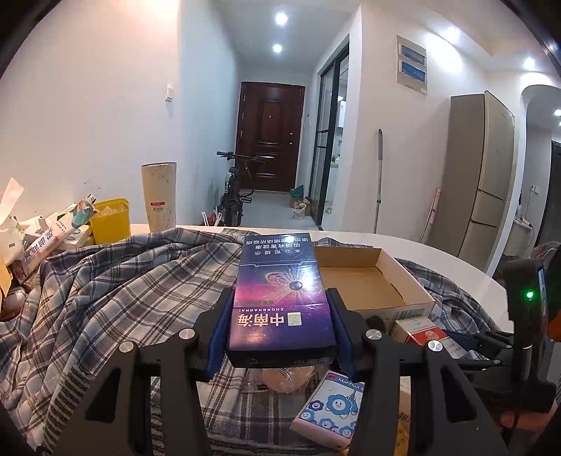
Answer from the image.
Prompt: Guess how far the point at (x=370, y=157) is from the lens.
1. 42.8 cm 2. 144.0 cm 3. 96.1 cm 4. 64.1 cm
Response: 2. 144.0 cm

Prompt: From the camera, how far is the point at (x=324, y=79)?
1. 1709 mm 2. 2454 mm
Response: 2. 2454 mm

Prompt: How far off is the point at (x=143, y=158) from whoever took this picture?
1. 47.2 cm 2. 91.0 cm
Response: 2. 91.0 cm

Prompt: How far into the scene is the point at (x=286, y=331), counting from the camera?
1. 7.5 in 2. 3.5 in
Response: 2. 3.5 in

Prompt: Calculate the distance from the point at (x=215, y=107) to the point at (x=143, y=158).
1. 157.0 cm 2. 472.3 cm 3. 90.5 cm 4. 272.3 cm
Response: 1. 157.0 cm

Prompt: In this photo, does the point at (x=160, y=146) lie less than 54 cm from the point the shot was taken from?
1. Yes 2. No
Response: 2. No

